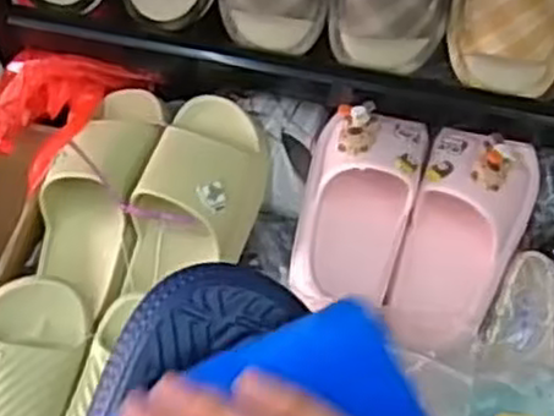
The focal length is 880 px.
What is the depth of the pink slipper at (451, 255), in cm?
74.4
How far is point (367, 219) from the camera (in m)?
0.722
